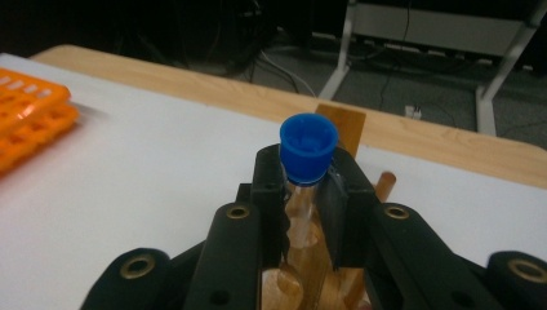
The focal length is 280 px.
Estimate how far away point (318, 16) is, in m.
1.85
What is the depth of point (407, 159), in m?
0.29
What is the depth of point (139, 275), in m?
0.06
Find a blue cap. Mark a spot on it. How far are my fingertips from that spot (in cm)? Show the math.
Where the fingertips would meet: pixel (295, 176), depth ~ 11.2 cm
Blue cap: pixel (308, 149), depth ~ 7.9 cm
Forward = object depth - fingertip depth = 7.9 - 11.2 = -3.3 cm
Right of the fingertips ~ 0.1 cm
Down from the fingertips ~ -1.0 cm
Total distance = sqrt(forward**2 + right**2 + down**2) = sqrt((-3.3)**2 + 0.1**2 + (-1.0)**2) = 3.4 cm
